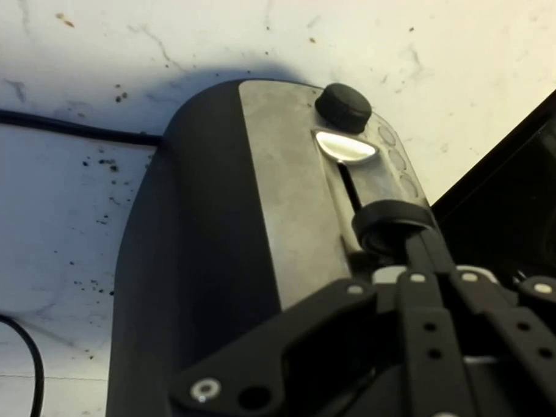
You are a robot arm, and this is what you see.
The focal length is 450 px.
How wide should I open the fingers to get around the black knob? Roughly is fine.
1 inch.

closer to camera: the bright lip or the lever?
The lever.

